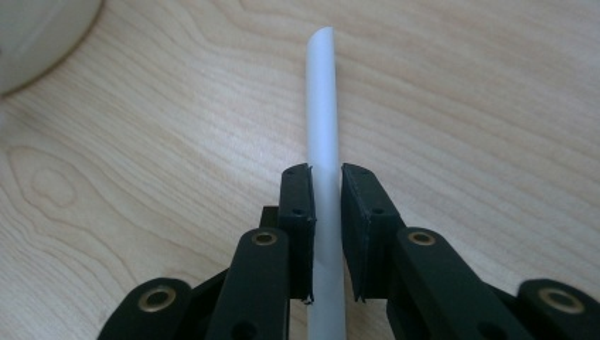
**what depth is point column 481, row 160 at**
around 0.118 m

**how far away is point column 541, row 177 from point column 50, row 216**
around 0.195 m

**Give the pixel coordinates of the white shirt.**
not in view

